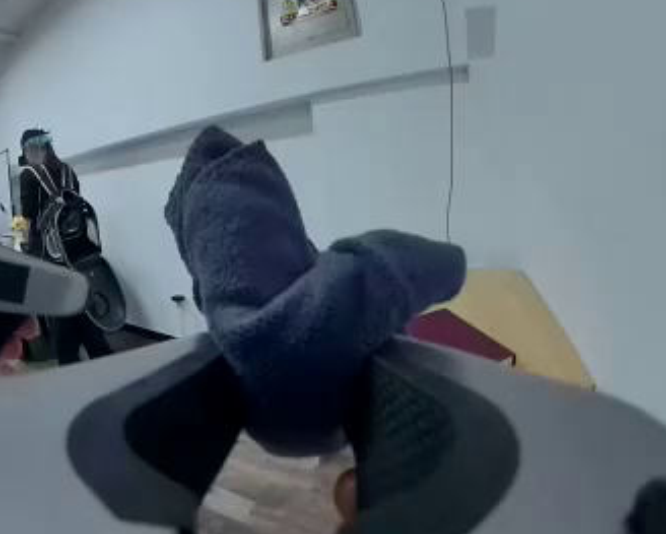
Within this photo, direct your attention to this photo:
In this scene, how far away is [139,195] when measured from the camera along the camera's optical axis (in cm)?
185.9

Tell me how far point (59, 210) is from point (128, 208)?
63.0 centimetres

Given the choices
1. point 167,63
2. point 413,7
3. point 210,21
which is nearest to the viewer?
point 413,7

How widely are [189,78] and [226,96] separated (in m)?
0.29

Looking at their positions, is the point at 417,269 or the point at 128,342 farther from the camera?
the point at 128,342

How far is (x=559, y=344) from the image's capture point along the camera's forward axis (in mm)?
667

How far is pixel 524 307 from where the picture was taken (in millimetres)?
830

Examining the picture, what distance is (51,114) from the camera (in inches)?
70.52

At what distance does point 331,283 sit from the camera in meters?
0.09

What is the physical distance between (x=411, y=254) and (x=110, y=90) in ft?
7.72

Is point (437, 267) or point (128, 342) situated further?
point (128, 342)

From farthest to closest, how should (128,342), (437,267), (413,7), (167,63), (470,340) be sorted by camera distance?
(128,342) > (167,63) > (413,7) > (470,340) > (437,267)

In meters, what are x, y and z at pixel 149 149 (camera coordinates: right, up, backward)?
(-1.223, 0.734, -1.711)

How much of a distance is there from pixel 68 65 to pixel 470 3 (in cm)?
286.3

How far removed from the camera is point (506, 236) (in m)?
1.15

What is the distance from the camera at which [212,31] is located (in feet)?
3.90

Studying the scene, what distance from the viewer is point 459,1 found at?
84.8 cm

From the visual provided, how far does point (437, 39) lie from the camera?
944mm

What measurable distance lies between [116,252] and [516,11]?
2.77 meters

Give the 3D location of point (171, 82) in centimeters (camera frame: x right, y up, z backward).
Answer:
(-89.9, 99.5, -134.8)

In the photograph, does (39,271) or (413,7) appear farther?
(413,7)

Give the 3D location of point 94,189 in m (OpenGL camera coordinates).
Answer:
(-1.939, 0.530, -2.016)

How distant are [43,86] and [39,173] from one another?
1560mm
